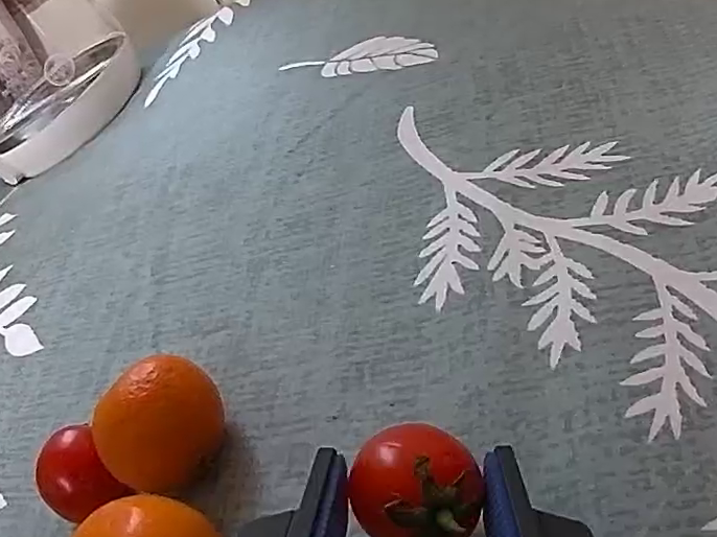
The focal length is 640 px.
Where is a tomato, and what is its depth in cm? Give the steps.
Position in the image: (414, 504)
Opposite edges: (358, 450), (473, 531)
Apparent size = sqrt((473 - 358)^2 + (531 - 450)^2) = 141 px
Actual size: about 2.7 cm
Distance from the camera = focal length * actual size / apparent size = 640 * 2.7 / 141 = 12.3 cm
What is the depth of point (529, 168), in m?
0.208
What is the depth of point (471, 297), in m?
0.179
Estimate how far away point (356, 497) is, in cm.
11.9
